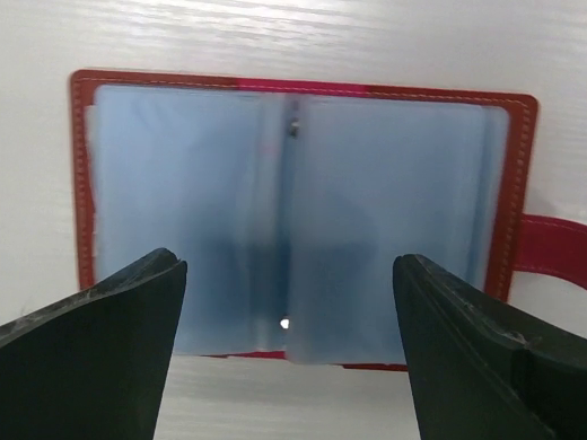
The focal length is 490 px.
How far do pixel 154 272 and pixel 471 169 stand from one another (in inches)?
4.33

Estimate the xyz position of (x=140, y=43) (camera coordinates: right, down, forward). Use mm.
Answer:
(-53, -61, 166)

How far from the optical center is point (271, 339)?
0.607ft

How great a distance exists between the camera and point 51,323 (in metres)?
0.09

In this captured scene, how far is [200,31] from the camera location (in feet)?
0.54

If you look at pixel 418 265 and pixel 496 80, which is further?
pixel 496 80

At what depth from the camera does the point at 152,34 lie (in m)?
0.17

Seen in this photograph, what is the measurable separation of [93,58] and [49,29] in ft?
0.06

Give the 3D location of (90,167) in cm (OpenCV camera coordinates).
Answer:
(-7.4, -1.9, 17.7)

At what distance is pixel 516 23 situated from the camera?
0.16m

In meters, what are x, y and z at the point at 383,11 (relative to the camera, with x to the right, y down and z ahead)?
(0.030, -0.069, 0.159)

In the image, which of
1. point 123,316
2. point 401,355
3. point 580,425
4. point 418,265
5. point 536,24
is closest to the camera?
point 580,425

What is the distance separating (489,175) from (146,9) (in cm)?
13.0

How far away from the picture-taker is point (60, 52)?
168 millimetres

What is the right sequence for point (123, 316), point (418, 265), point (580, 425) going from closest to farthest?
point (580, 425) → point (123, 316) → point (418, 265)

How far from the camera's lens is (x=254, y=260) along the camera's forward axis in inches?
6.99

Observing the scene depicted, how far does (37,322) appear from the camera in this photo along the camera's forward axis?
8.8 centimetres

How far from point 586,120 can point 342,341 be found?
0.12 m

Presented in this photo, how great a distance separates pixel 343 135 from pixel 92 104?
9.0 cm

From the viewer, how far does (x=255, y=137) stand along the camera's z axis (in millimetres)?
168

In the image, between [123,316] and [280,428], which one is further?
[280,428]

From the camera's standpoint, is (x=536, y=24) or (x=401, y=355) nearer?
(x=536, y=24)

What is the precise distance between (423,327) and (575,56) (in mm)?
110
